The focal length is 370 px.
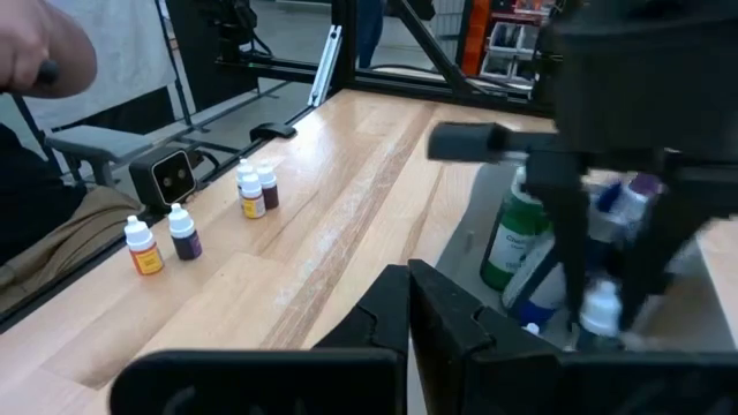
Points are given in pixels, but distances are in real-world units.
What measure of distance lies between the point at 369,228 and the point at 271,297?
11.4 centimetres

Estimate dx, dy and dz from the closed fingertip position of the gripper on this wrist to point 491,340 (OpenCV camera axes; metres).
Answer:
(0.009, 0.003, -0.048)

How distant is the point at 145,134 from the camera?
233.2 centimetres

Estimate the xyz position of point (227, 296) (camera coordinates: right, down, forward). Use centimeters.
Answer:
(-10.5, 6.4, 27.4)

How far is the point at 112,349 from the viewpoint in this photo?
9.21 inches

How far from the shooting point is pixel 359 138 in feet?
1.69

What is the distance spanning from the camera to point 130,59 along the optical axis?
2.13 metres

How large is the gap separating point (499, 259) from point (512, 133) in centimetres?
11.2

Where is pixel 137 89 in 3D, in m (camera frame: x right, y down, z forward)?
(-1.386, -0.713, 2.208)

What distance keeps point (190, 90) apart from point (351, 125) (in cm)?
245.9

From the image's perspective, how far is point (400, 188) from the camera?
16.20 inches

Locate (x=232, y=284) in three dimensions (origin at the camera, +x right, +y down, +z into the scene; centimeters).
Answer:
(-10.6, 5.7, 28.4)

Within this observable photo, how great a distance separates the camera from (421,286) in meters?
0.09

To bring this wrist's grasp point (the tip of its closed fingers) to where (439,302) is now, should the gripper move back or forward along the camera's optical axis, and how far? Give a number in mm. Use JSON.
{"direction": "back", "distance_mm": 32}

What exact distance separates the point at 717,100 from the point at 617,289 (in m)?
0.10

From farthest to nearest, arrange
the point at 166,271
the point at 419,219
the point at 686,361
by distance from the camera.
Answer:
the point at 419,219
the point at 166,271
the point at 686,361

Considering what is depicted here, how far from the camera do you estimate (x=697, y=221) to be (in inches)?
5.72

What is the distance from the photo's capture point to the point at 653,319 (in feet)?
0.69

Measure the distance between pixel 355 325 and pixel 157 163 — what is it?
336 mm

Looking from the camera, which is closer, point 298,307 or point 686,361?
point 686,361

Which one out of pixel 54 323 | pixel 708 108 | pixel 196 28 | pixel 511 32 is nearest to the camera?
pixel 708 108

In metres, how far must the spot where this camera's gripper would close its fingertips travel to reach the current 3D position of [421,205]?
0.28

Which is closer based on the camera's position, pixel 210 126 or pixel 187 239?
pixel 187 239

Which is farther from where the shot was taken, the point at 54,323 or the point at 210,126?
the point at 210,126

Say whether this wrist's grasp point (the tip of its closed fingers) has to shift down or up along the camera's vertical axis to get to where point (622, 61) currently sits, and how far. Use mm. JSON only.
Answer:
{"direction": "up", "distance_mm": 61}

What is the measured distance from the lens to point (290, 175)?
427mm

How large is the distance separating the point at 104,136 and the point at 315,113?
45.7 centimetres
